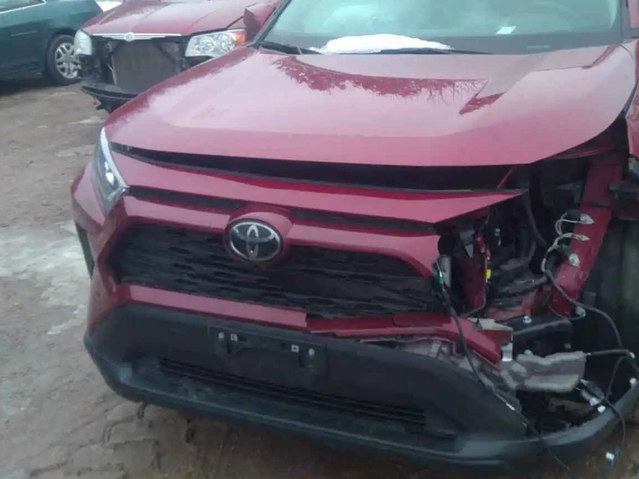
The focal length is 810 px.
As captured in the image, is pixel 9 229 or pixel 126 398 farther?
pixel 9 229

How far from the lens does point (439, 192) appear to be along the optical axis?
2.20 metres

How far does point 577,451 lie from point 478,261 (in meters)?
0.61

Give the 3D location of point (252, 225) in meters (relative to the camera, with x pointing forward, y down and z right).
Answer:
(2.26, -0.04, -0.18)

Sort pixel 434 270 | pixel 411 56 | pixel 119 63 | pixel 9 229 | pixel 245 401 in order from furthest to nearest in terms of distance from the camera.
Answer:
pixel 119 63
pixel 9 229
pixel 411 56
pixel 245 401
pixel 434 270

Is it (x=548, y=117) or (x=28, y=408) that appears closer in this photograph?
(x=548, y=117)

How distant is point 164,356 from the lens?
2.63 meters

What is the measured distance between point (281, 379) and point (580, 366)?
0.86 meters

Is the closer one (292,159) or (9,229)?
(292,159)

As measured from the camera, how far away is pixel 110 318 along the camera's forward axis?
263 cm

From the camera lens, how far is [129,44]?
6.45m

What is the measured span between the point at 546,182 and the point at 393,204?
1.84 feet

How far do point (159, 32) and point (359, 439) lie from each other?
184 inches

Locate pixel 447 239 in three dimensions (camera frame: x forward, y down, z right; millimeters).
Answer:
(2243, 0, 357)

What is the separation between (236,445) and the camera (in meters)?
3.11

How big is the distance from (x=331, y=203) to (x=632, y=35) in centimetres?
157

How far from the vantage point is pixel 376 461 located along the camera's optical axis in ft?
9.75

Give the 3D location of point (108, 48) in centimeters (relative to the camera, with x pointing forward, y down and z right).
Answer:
(662, -155, -170)

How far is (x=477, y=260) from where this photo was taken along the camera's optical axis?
2243 mm

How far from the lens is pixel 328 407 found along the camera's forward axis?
96.3 inches

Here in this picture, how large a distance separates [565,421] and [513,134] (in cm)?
85

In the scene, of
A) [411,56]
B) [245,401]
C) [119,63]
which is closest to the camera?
[245,401]

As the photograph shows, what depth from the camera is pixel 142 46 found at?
6.39m
